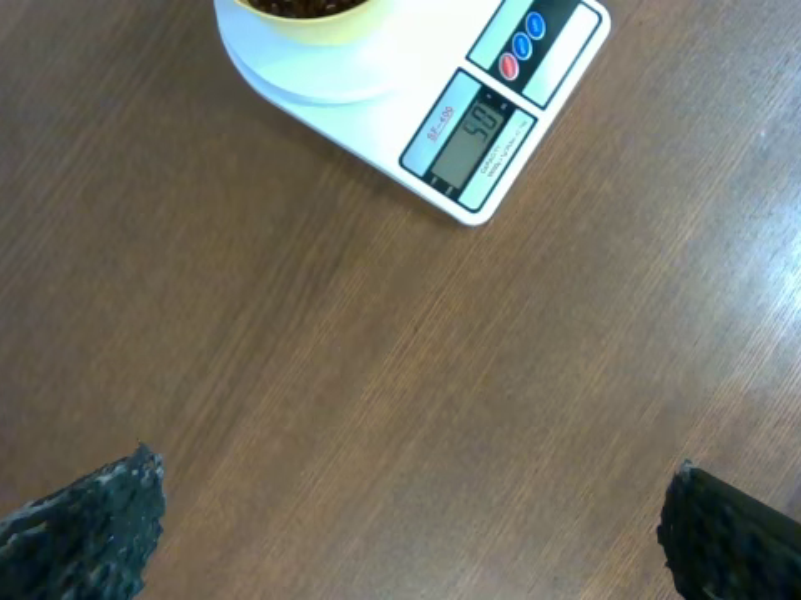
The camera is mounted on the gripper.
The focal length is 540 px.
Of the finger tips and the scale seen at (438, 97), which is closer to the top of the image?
the scale seen at (438, 97)
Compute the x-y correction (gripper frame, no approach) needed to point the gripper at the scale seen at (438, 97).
right: 0.010 metres, then up: 0.040 metres
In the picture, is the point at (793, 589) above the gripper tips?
no
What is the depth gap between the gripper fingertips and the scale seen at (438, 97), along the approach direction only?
0.263 metres
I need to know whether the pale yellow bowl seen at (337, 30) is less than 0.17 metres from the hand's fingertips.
no
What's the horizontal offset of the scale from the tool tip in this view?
right: 0.010 metres
